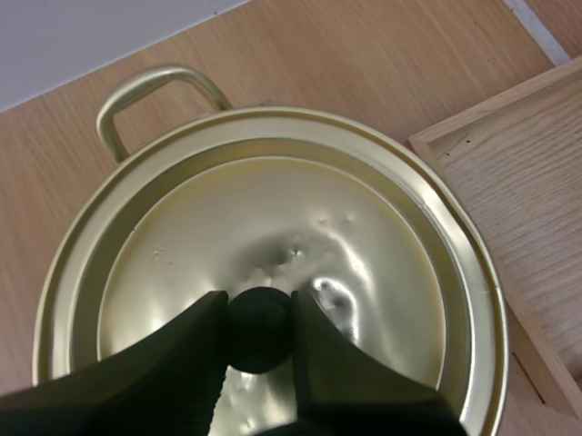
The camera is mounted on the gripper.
Need depth of the lid near (x=274, y=219) from the camera.
140 mm
